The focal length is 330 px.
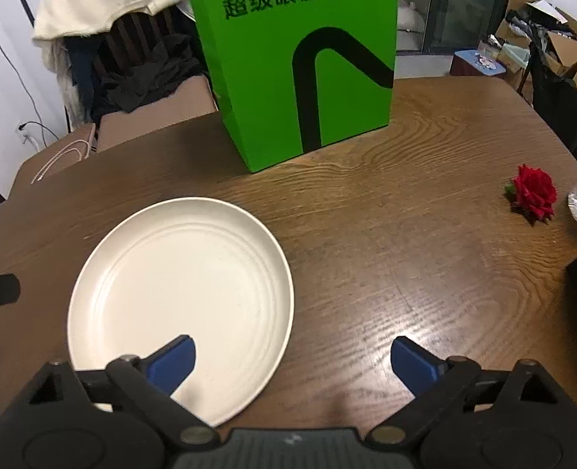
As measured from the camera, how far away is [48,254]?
30.8 centimetres

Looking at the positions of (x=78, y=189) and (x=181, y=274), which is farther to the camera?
(x=78, y=189)

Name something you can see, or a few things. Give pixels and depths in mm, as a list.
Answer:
- wooden table (381, 253): 274 mm

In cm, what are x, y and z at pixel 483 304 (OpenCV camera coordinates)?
(16.7, 5.7, 23.9)

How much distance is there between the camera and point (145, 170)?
356 mm

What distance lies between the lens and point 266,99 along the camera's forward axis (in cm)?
27.5

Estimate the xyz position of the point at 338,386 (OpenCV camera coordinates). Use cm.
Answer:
(3.7, 11.1, 22.0)

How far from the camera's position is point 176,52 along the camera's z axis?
90.5cm

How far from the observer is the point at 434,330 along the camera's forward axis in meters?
0.234

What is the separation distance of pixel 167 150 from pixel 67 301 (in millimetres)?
209

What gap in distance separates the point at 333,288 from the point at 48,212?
14.57 inches

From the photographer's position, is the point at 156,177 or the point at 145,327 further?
the point at 156,177

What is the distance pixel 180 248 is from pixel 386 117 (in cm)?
26.4

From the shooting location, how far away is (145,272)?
0.272 m

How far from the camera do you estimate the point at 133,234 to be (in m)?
0.283

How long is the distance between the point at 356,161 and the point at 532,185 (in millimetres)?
194

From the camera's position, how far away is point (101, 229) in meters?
0.317

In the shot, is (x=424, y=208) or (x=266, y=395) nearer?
(x=266, y=395)
